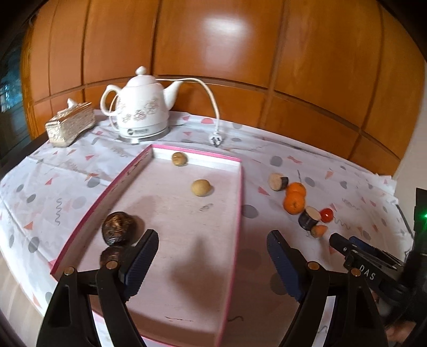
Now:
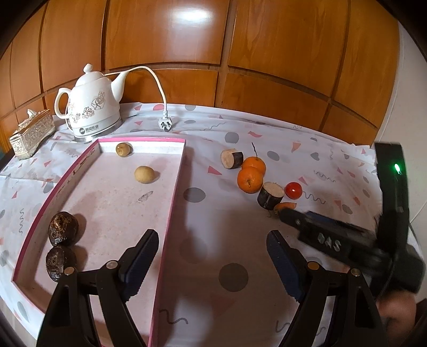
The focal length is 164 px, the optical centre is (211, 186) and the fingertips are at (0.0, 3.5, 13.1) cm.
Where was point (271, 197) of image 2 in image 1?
[311, 219]
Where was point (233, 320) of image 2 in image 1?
[278, 318]
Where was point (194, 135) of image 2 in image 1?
[244, 155]
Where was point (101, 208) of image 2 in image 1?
[161, 213]
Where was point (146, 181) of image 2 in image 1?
[203, 193]
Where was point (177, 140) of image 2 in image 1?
[233, 158]
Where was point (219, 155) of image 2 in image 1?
[267, 177]
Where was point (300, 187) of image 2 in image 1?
[332, 213]
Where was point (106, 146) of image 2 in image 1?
[160, 152]
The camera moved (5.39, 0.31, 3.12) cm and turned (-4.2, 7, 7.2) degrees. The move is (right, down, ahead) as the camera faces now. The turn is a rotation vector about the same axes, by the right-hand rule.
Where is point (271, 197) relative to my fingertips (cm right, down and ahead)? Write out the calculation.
Match in image 1: (311, 219)
Lens distortion: too large to triangulate
Depth by eye ~ 21.2 cm
Right of the camera ~ 8.1 cm
Down from the camera ~ 1.5 cm
From the fingertips = (right, down, depth) - fingertips = (8.1, 1.5, 21.2) - (0.0, 3.5, 13.1) = (8.1, -2.0, 8.1) cm
Between the fingers? no
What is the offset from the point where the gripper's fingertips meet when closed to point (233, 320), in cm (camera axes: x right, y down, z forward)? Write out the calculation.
Match in image 1: (278, 318)
Lens distortion: too large to triangulate
Depth by eye ~ 11.2 cm
Right of the camera ~ 2.0 cm
Down from the camera ~ 12.4 cm
From the fingertips = (right, down, depth) - fingertips = (2.0, 12.4, 11.2) - (0.0, 3.5, 13.1) = (2.0, 8.9, -1.9) cm
Between the fingers? no
